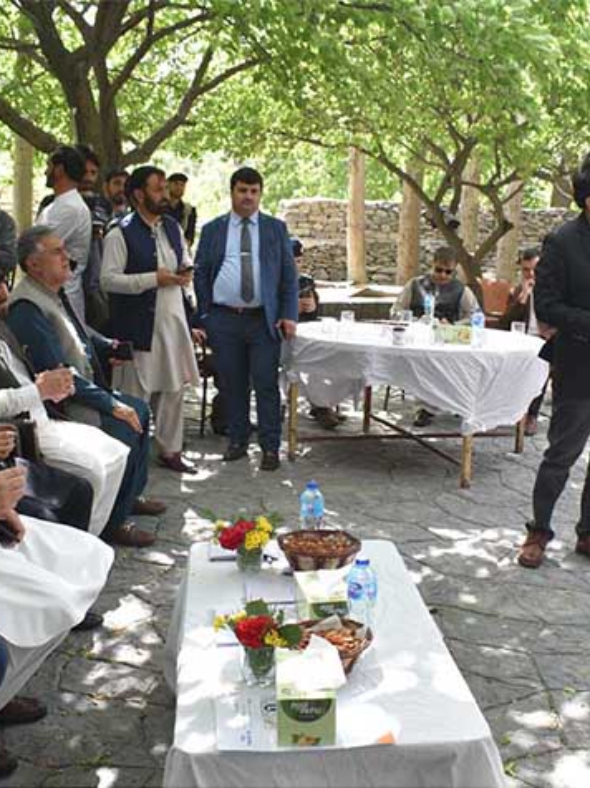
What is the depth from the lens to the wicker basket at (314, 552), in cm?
311.7
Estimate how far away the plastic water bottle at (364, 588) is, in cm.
289.8
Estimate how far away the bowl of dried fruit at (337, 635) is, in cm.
257.0
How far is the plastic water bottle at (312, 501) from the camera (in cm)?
367.4
